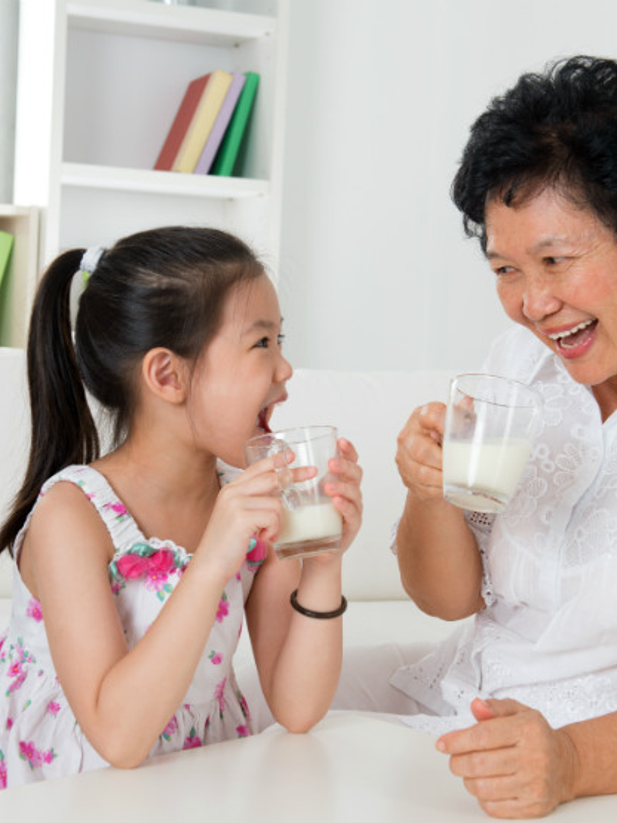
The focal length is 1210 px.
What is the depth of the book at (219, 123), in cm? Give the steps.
Edge pixels: (242, 72), (200, 174)
Actual size ≈ 33.1 cm
Size in pixels = √((242 - 200)² + (174 - 72)²) = 110 px
Distance = focal length × actual size / size in pixels = 1210 × 33.1 / 110 = 364.1 cm
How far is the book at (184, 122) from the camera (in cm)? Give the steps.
Edge pixels: (202, 75), (161, 170)
Actual size ≈ 31.2 cm
Size in pixels = √((202 - 161)² + (170 - 75)²) = 103 px
Distance = focal length × actual size / size in pixels = 1210 × 31.2 / 103 = 366.5 cm
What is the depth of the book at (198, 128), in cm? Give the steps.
Edge pixels: (222, 70), (181, 173)
Actual size ≈ 32.9 cm
Size in pixels = √((222 - 181)² + (173 - 70)²) = 111 px
Distance = focal length × actual size / size in pixels = 1210 × 32.9 / 111 = 358.6 cm
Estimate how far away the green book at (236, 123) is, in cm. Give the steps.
Edge pixels: (258, 73), (220, 176)
Actual size ≈ 33.0 cm
Size in pixels = √((258 - 220)² + (176 - 73)²) = 110 px
Distance = focal length × actual size / size in pixels = 1210 × 33.0 / 110 = 363.0 cm
